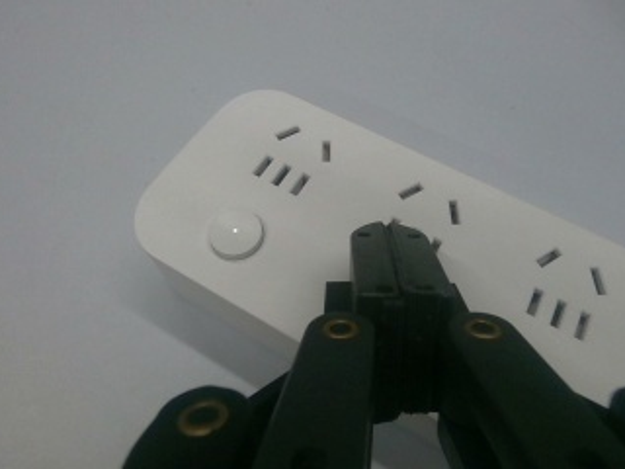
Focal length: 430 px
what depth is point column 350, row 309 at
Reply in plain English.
It's about 3.3 inches away.
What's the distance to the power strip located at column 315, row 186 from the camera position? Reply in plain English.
Maybe 4.9 inches.
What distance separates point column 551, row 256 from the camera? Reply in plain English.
Approximately 4.5 inches.
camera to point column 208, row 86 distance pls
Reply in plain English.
Somewhere near 7.3 inches.
